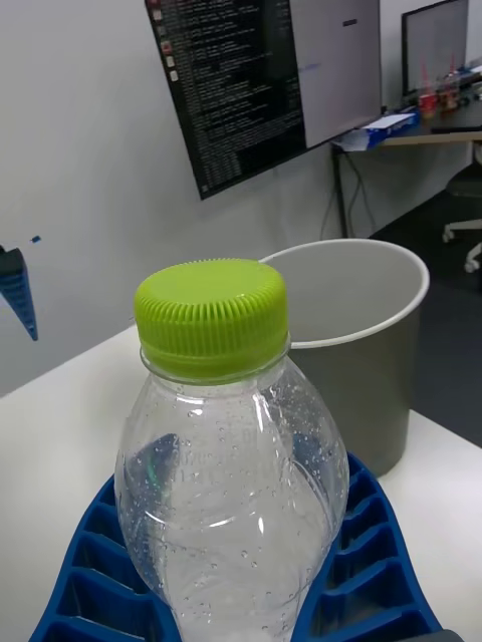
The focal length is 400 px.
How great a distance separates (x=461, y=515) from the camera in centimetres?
39.7

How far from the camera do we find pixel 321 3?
1.538 meters

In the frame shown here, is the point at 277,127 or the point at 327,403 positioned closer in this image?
the point at 327,403

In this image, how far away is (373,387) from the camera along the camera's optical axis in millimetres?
358

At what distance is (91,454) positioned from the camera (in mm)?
611

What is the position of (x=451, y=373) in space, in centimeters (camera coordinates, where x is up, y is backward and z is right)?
(-19.0, -150.2, 82.4)

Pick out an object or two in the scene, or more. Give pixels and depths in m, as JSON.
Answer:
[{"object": "monitor", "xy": [265, 75], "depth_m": 1.494}]

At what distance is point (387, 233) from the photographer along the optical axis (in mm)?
2682

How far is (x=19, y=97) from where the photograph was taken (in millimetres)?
1325

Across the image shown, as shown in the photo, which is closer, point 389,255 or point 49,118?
point 389,255

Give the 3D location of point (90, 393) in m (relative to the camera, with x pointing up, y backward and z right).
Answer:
(-0.133, -0.750, -0.277)

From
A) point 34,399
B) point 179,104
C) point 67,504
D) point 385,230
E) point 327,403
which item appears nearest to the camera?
point 327,403

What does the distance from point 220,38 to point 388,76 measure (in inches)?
55.51

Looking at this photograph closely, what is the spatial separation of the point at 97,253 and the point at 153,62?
784mm

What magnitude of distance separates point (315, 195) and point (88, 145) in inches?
50.04

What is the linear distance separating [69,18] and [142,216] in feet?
2.324

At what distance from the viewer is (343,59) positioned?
169.4cm

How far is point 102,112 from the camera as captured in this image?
1.492 meters
